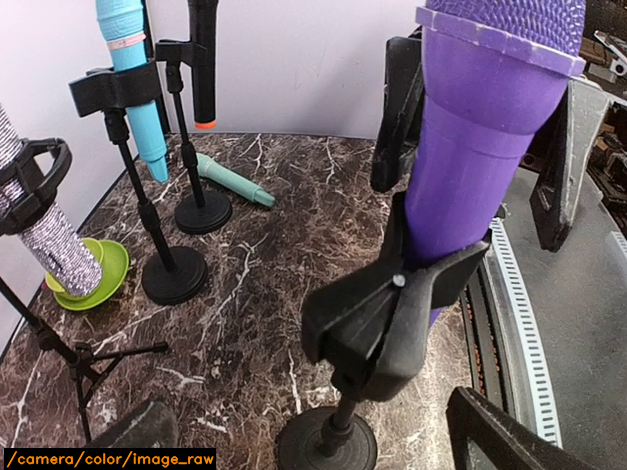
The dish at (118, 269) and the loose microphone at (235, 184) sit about 10.6 inches from each other.
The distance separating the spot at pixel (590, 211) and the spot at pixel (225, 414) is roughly 34.0 inches.
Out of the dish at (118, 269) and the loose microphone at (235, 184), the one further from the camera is the loose microphone.
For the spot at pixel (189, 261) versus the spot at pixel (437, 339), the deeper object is the spot at pixel (189, 261).
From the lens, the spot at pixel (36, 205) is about 5.8 inches away.
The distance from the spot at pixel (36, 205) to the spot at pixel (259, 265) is 15.1 inches.
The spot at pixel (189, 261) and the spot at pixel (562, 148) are 19.5 inches apart.
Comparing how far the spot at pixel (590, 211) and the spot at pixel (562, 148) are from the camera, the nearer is the spot at pixel (562, 148).
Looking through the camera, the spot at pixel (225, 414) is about 13.9 inches away.
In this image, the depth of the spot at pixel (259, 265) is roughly 20.4 inches.
